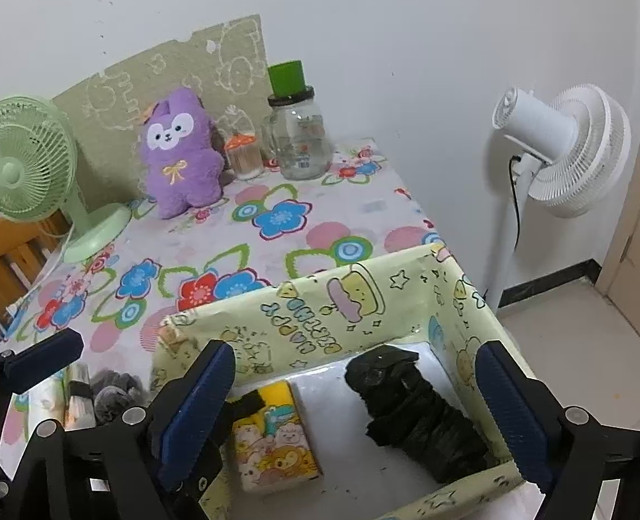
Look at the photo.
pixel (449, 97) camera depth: 608 mm.
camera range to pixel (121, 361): 315 mm.
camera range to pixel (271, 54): 527 mm.
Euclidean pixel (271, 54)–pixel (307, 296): 504 mm.
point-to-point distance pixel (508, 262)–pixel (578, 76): 522 mm.
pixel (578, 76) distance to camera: 570 mm.
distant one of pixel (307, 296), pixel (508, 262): Pixel (508, 262).
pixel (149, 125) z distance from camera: 511 mm.
